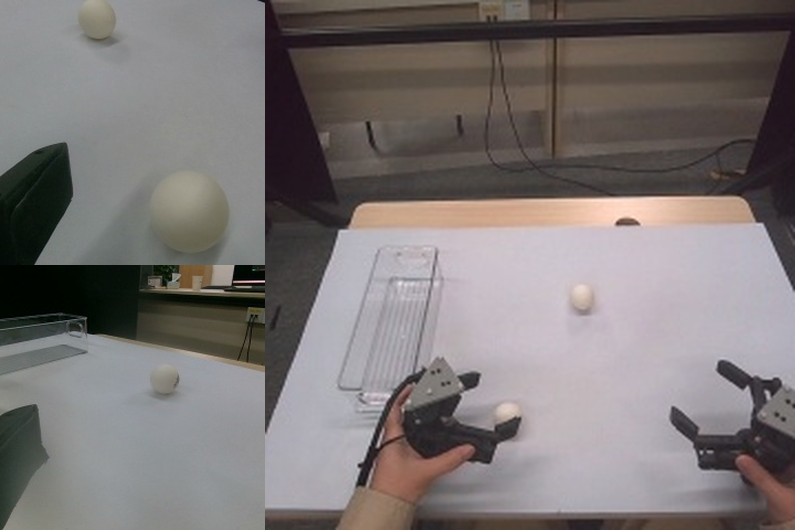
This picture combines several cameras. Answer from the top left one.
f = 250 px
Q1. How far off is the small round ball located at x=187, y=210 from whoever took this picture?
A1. 11.0 centimeters

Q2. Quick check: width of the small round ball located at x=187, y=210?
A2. 3.7 centimeters

